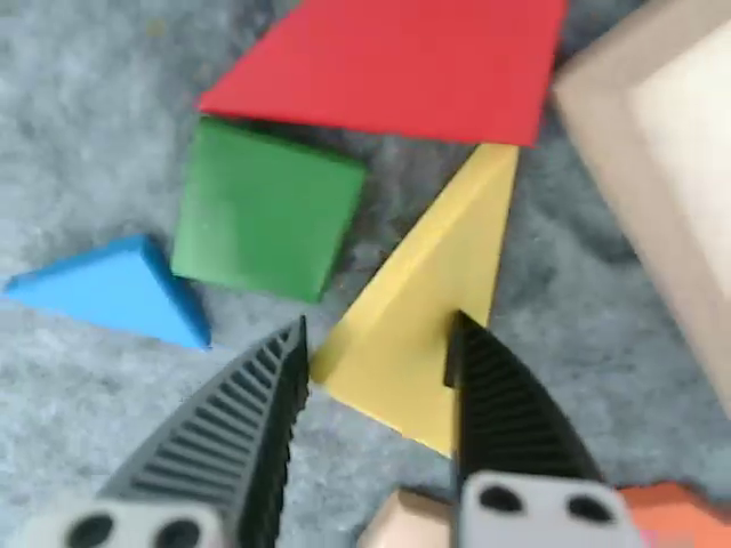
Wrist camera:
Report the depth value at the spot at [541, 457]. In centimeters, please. 8.5
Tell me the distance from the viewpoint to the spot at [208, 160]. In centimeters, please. 10.6
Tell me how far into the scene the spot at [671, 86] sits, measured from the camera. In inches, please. 4.0
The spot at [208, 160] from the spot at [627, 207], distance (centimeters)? 9.0
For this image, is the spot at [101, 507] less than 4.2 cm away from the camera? No.
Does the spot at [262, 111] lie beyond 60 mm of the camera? Yes.
